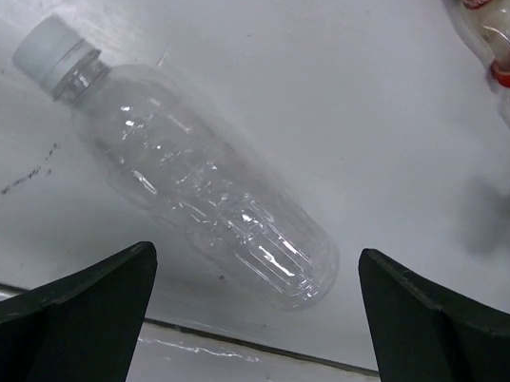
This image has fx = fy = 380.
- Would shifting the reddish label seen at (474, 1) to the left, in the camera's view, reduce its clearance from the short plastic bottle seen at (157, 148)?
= yes
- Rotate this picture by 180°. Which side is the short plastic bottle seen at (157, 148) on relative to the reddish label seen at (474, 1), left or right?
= right
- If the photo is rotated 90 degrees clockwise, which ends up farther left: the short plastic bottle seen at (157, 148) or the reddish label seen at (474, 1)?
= the short plastic bottle
